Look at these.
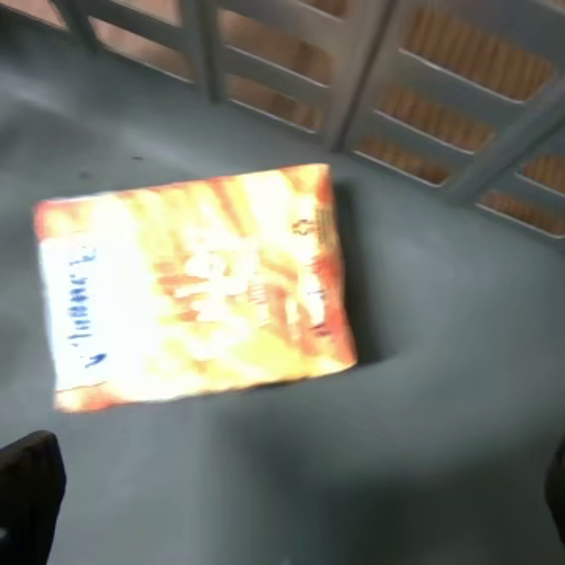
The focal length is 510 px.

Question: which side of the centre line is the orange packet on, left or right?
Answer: left

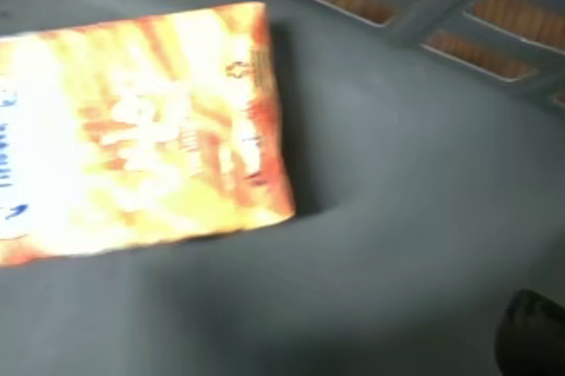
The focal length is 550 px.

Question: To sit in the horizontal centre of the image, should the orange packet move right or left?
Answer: right

